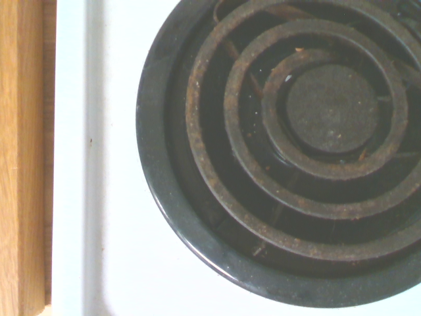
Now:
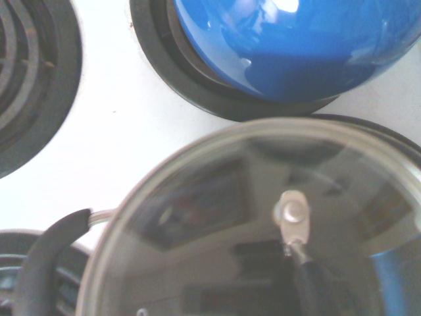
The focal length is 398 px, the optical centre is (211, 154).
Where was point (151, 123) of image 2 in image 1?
out of view
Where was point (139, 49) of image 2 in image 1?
out of view
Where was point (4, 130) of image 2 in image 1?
out of view
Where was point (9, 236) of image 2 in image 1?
out of view
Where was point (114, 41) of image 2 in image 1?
out of view
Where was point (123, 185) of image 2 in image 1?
out of view
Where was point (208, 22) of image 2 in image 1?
out of view
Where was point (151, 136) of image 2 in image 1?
out of view
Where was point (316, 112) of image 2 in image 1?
out of view
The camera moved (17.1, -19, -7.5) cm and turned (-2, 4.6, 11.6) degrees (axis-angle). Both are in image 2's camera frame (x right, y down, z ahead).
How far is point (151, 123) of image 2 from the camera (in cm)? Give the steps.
Same point in image 1: out of view, so can't triangulate
Depth by eye ≈ 28.4 cm
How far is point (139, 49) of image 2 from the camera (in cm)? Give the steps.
Same point in image 1: out of view, so can't triangulate
Depth by eye ≈ 28.5 cm
